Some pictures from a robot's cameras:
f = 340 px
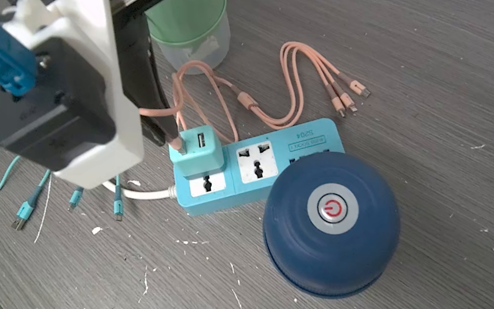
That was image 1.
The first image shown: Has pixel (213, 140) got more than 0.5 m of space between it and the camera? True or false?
false
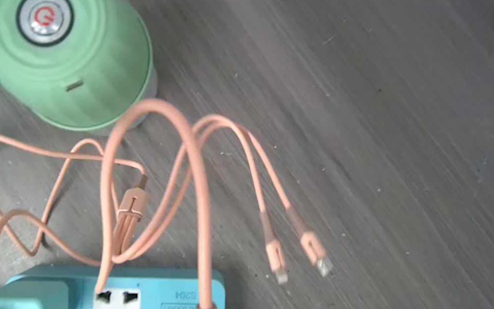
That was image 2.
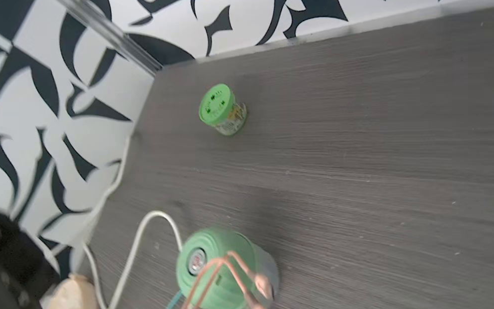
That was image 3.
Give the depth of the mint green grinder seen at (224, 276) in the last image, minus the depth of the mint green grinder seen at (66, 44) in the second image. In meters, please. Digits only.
0.174
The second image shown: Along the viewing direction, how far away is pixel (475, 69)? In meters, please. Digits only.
0.314
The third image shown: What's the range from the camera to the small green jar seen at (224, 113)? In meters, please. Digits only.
0.537
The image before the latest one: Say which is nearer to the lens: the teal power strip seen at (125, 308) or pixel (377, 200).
teal power strip seen at (125, 308)
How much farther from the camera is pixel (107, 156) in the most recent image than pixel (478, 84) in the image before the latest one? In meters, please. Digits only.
0.506
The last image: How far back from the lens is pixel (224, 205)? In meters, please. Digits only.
0.531
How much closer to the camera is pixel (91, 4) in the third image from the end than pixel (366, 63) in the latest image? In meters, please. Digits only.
0.335
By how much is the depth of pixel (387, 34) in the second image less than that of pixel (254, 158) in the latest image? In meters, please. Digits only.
0.225
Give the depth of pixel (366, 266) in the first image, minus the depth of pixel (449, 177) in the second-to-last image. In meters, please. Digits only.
-0.108
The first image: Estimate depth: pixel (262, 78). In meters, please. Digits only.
0.385
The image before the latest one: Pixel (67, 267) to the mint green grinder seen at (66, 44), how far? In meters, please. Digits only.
0.169
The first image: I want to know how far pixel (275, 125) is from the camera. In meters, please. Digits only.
0.345
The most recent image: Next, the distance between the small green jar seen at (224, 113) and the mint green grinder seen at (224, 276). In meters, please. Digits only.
0.265
